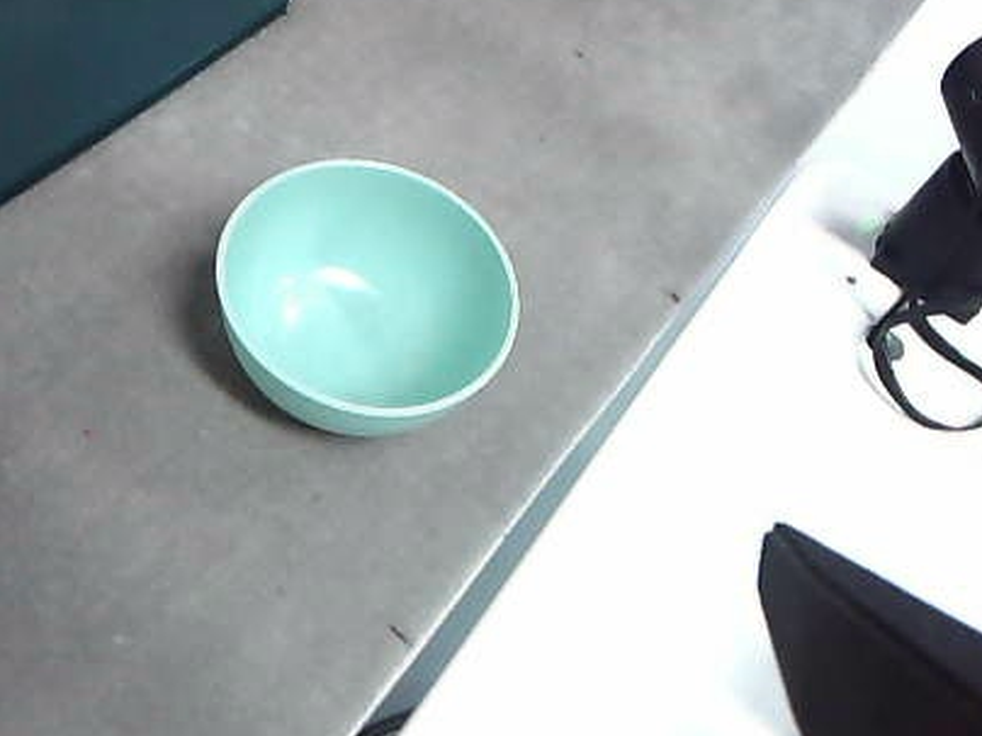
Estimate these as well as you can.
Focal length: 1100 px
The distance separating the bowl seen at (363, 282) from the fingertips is 37 cm.
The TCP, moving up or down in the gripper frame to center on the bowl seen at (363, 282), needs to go 9 cm down.
